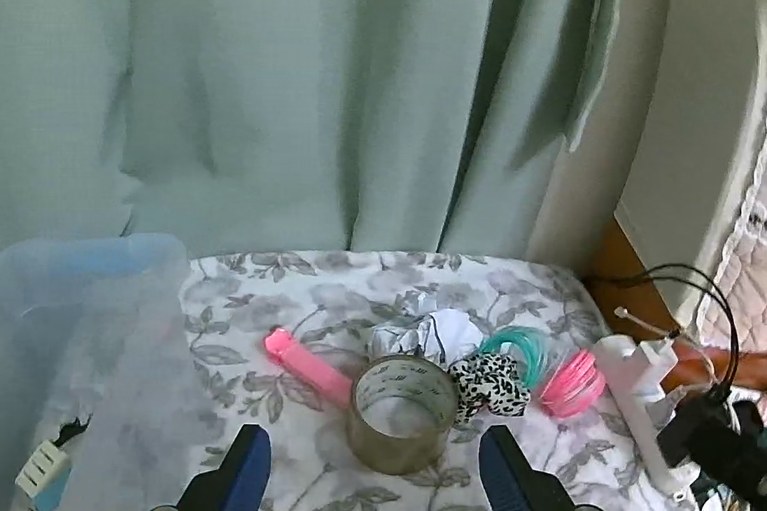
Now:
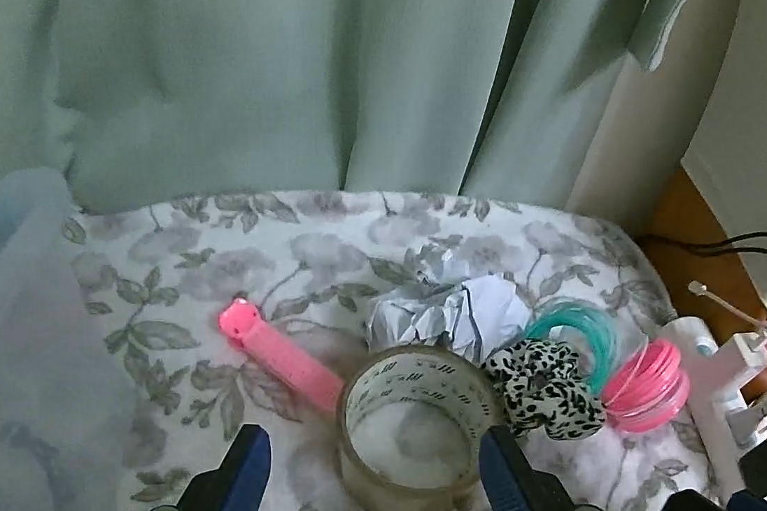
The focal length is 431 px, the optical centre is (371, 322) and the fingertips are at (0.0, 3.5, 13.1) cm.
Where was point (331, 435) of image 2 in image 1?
[344, 419]
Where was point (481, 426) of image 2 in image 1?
[447, 411]
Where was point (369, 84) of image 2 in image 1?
[368, 172]
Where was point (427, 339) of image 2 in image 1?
[408, 350]
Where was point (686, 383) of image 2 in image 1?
[601, 379]
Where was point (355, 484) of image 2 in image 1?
[361, 450]
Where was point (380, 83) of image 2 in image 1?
[376, 172]
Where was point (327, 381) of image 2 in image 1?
[341, 383]
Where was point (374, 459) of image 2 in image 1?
[373, 434]
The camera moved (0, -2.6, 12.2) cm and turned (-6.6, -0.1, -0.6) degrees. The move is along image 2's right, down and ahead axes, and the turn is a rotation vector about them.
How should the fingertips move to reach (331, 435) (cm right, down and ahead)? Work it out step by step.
Same point in image 1: (344, 419)
Lens distortion: small
With the camera's turn undone = (344, 419) rotated by (6.6, 0.1, 0.6) degrees = (345, 368)
Disparity in y = 368 - 435 = -67 px
Pixels from centre = 368 - 322 = 46 px
Depth = (focal length * move down - pixels from centre * move ahead) / disparity = (431 * (-2.6) - 46 * 12.2) / (-67) = (-1120.6 - 561.2) / (-67) = -1681.8 / (-67) = 25.1 cm
Right of the camera ~ -2.4 cm
Down from the camera ~ 6.8 cm
From the fingertips = (right, down, depth) - fingertips = (-2.4, 6.8, 25.1) - (0.0, 3.5, 13.1) = (-2.4, 3.3, 12.0) cm
Is that point where the fingertips would close? no
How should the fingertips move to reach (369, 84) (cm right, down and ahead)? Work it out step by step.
Same point in image 1: (368, 172)
Lens distortion: too large to triangulate
Estimated depth ~ 28.7 cm
Right of the camera ~ -0.2 cm
Down from the camera ~ -17.9 cm
From the fingertips = (right, down, depth) - fingertips = (-0.2, -17.9, 28.7) - (0.0, 3.5, 13.1) = (-0.2, -21.4, 15.6) cm
Is that point where the fingertips would close? no
